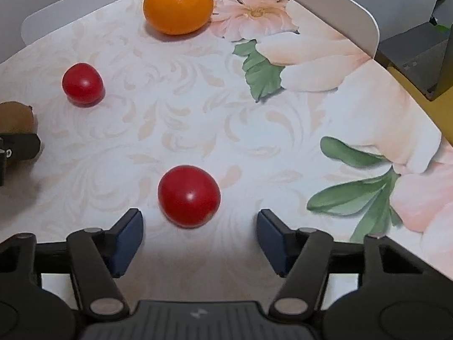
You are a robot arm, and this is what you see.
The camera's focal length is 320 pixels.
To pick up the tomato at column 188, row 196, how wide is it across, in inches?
1.3 in

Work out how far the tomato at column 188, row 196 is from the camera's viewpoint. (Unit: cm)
15.3 cm

